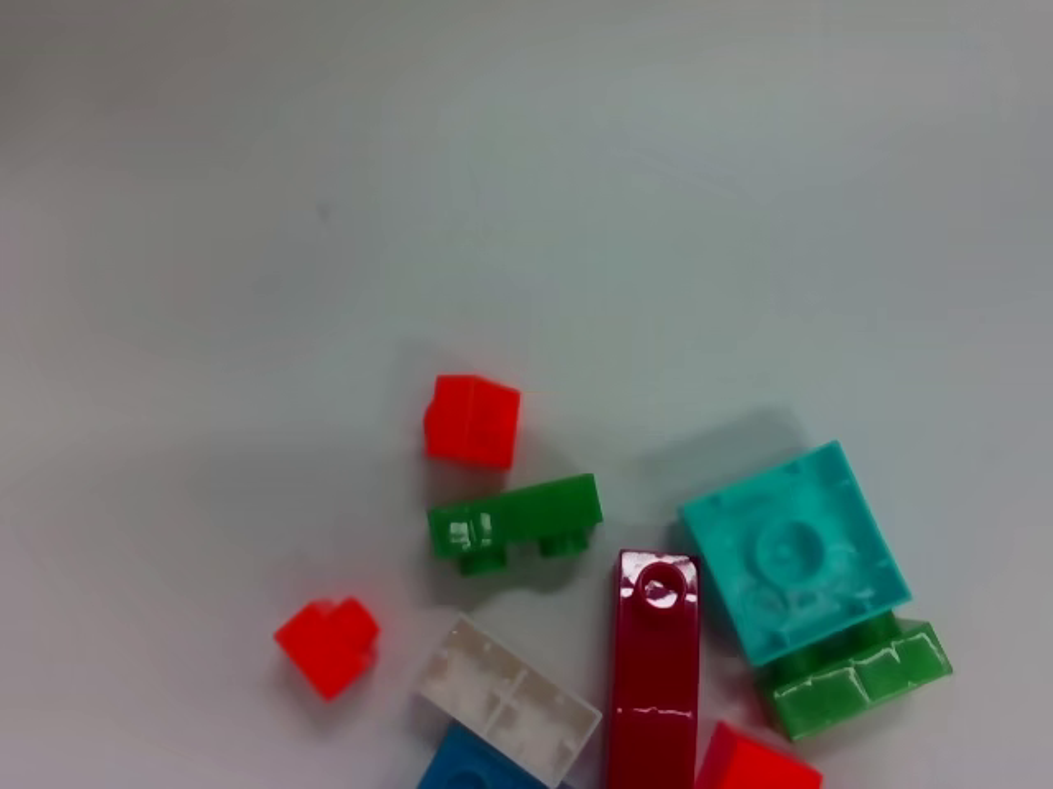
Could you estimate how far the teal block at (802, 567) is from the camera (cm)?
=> 18.5 cm
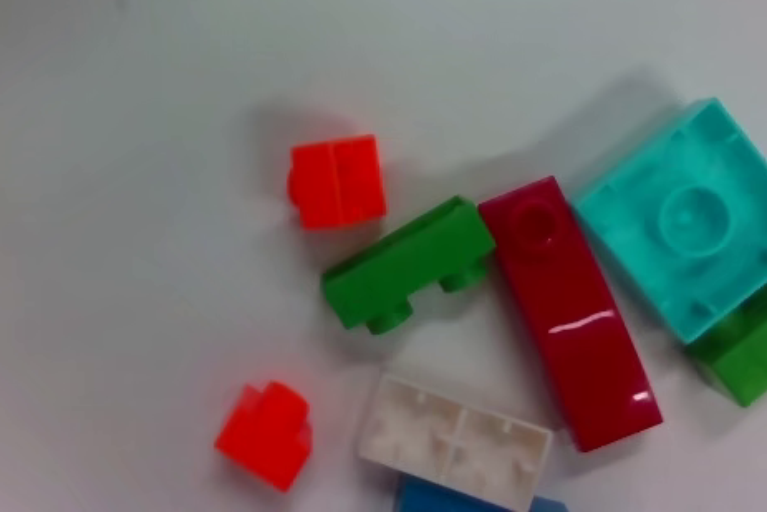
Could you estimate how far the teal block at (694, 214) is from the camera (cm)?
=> 18.3 cm
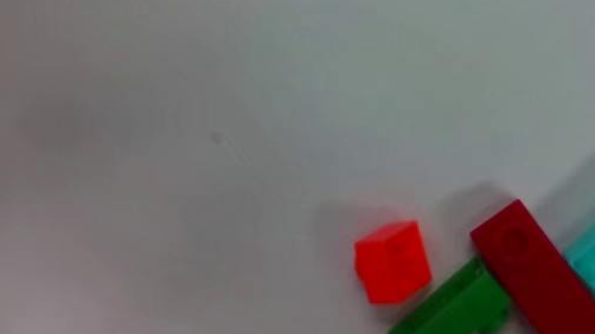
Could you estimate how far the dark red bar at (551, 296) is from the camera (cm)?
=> 17.5 cm
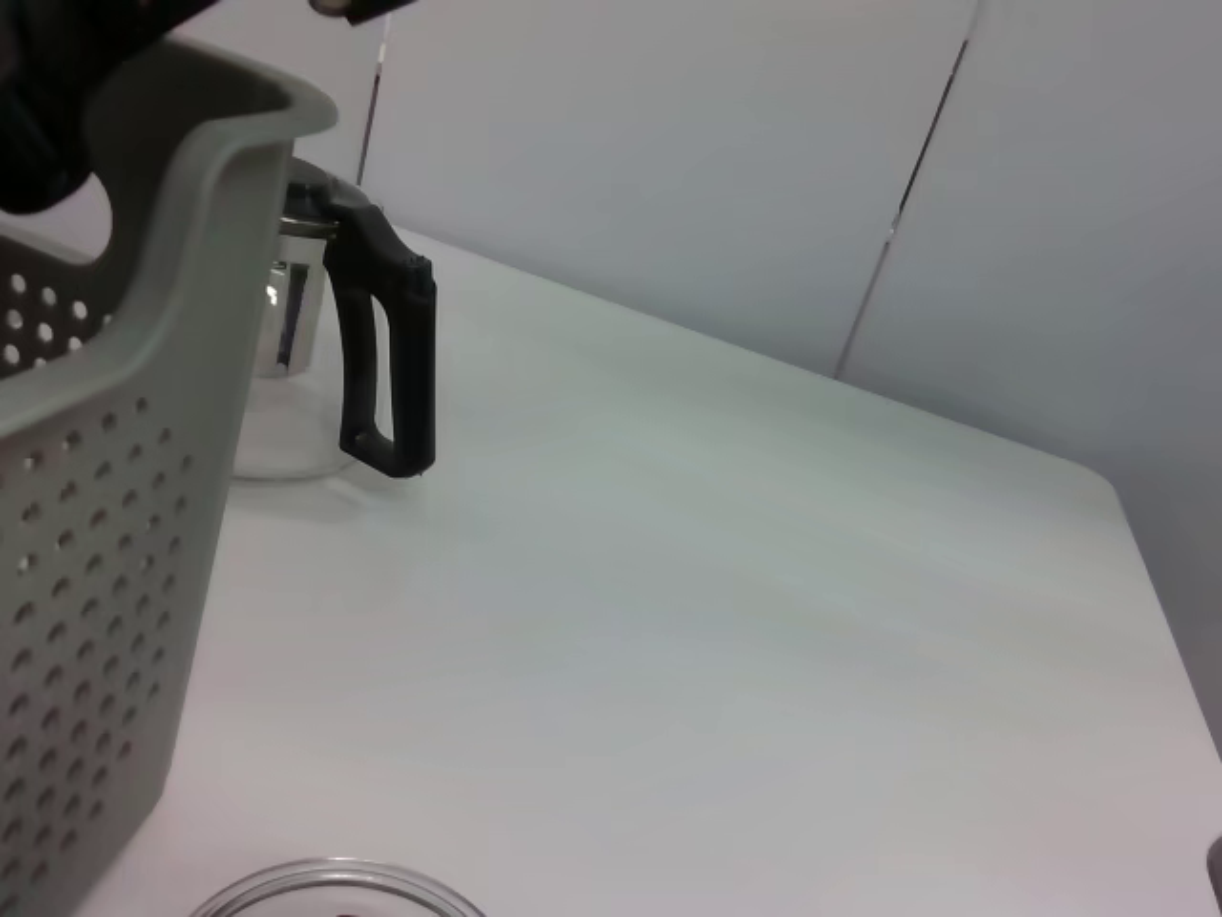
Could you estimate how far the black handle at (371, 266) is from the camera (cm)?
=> 45.1 cm
